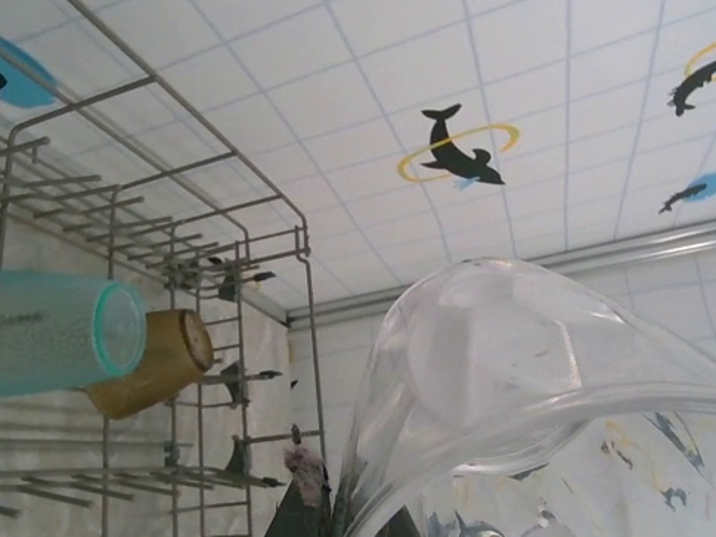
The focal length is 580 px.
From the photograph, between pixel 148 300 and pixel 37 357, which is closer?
pixel 37 357

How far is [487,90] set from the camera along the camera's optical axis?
1.732 feet

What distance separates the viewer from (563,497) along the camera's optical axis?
0.529 ft

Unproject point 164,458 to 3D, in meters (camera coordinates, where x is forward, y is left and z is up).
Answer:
(0.509, 0.175, -0.172)

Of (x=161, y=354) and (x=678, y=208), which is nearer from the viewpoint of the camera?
(x=161, y=354)

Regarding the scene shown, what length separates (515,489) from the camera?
0.159 meters

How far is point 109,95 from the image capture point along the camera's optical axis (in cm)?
45.4

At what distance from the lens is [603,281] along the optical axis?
876 mm

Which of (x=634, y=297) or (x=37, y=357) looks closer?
(x=37, y=357)

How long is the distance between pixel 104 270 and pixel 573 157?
0.503 metres

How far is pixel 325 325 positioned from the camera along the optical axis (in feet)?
3.238

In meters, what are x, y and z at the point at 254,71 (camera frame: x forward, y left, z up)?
(0.468, 0.084, 0.159)

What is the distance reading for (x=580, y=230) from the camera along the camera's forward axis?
82.8cm

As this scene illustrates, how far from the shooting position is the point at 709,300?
82.5cm

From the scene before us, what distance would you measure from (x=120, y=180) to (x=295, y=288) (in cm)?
37.2

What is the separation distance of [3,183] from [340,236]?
1.348 feet

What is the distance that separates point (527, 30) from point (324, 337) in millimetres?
634
